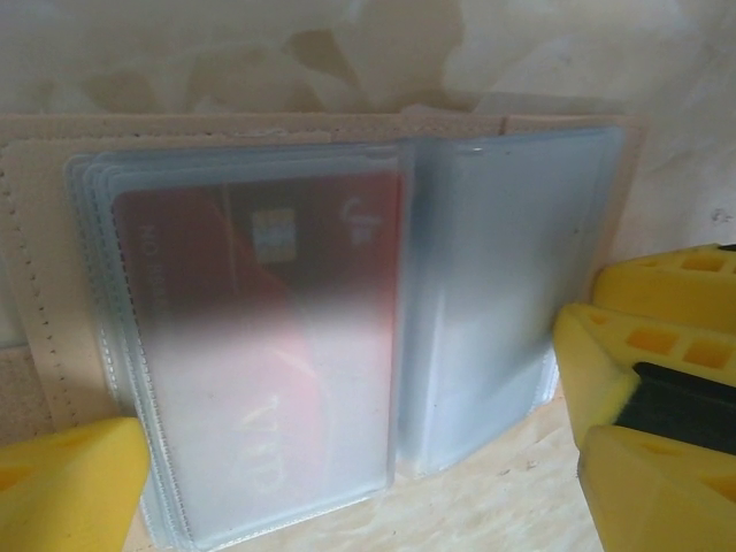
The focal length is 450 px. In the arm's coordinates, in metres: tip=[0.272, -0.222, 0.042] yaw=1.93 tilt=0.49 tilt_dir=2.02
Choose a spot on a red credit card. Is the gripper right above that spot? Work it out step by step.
Red credit card: pixel (265, 299)
Going straight down, the gripper lands at: (331, 399)
Gap right in the picture: about -0.013 m
Gap up in the picture: about 0.030 m
Picture right, in the arm's axes = (cos(yaw), sin(yaw)) = (cos(1.93), sin(1.93)) = (-0.352, 0.936)
Picture up, in the arm's axes = (-sin(yaw), cos(yaw)) = (-0.936, -0.352)
Move = gap right * picture right + gap up * picture up = -0.013 * (-0.352, 0.936) + 0.030 * (-0.936, -0.352) = (-0.024, -0.023) m
New position = tip + move = (0.272, -0.222) + (-0.024, -0.023) = (0.248, -0.245) m
Length of the move = sqrt((-0.024)^2 + (-0.023)^2) = 0.033 m
Lined up (within 0.02 m)? 0.033 >= 0.02, so no
